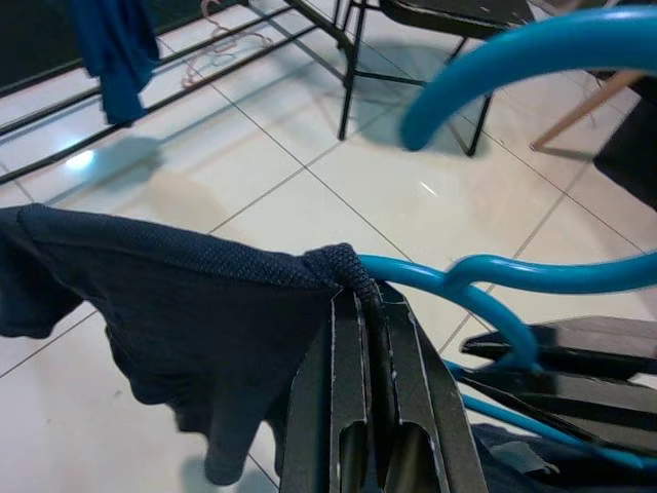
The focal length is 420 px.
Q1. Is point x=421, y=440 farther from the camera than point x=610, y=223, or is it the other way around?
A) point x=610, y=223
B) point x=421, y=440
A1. A) point x=610, y=223

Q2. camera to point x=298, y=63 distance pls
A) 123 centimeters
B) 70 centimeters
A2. A) 123 centimeters

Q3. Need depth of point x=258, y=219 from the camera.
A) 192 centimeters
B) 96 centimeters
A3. B) 96 centimeters

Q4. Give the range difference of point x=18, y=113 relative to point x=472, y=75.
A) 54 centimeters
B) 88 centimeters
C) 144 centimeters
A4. B) 88 centimeters

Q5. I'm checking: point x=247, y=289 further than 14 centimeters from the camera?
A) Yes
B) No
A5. B) No

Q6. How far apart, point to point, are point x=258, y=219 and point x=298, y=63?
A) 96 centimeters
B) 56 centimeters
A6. B) 56 centimeters

